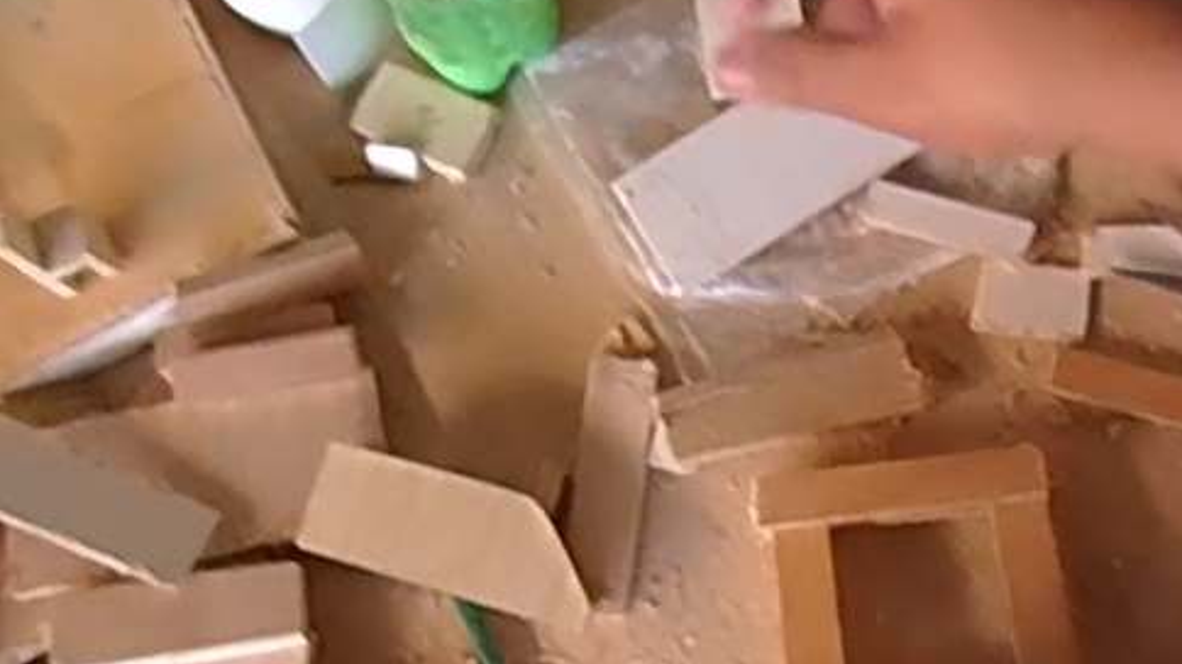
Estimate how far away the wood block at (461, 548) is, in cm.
47.1
